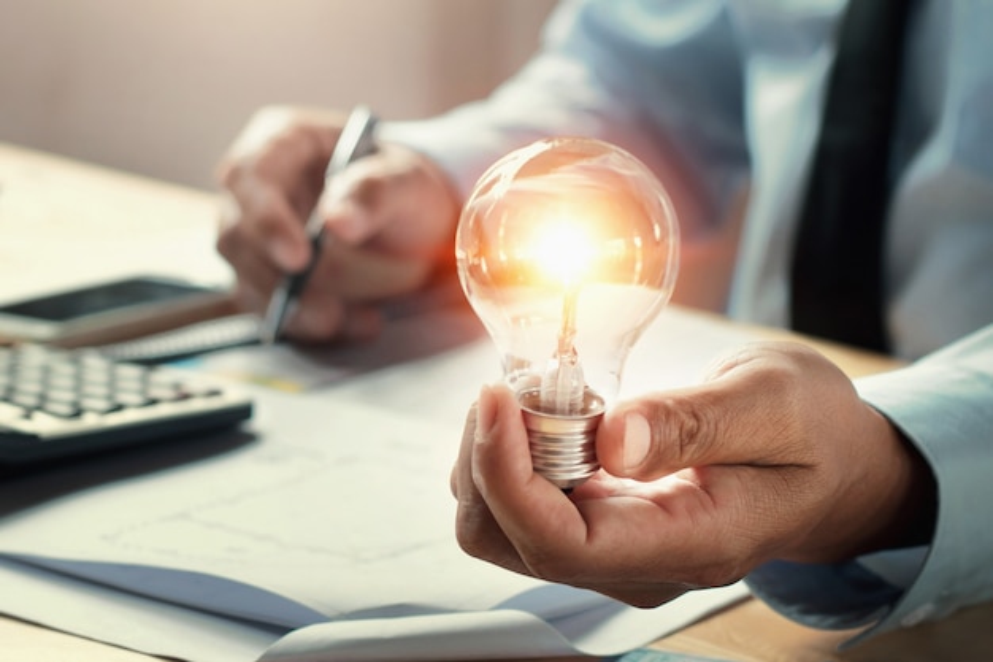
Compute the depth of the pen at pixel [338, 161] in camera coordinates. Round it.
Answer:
0.87m
